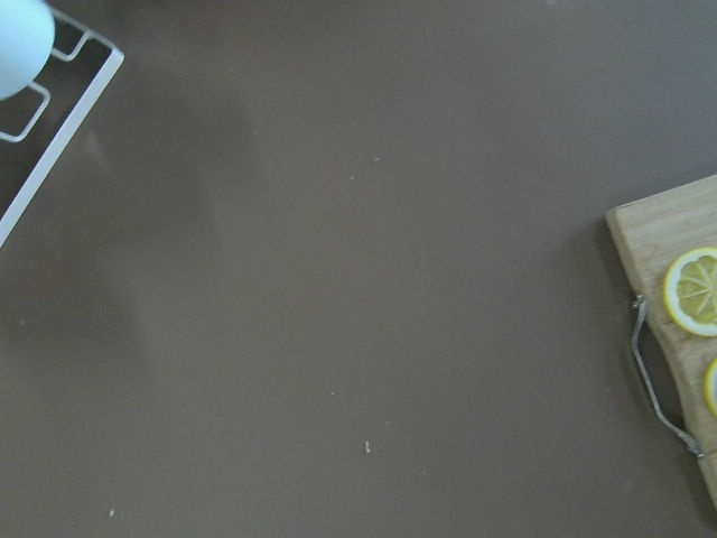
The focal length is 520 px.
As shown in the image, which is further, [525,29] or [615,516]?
[525,29]

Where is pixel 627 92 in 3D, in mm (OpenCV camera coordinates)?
(194, -130, 375)

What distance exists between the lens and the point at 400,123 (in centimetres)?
37.8

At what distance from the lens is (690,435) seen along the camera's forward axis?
13.55 inches

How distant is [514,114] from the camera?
376mm

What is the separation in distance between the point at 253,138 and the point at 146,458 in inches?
9.49

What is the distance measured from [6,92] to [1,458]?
254 millimetres

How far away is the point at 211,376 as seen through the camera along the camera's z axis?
37.0 centimetres

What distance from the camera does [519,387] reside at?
36.2 cm

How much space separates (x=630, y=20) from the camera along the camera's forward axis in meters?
0.379

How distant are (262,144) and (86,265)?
0.155 m

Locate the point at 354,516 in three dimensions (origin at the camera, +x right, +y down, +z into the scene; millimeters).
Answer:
(-3, 169, 360)

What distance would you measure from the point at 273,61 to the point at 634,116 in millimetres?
264

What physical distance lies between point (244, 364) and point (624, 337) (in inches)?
10.48

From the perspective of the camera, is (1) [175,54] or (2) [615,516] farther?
(1) [175,54]

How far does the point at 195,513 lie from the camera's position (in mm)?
364

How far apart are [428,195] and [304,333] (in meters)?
0.133

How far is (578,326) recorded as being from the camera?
364mm

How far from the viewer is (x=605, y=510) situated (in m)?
0.355

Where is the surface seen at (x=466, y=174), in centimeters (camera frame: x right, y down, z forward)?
(7.7, -7.0, 37.4)
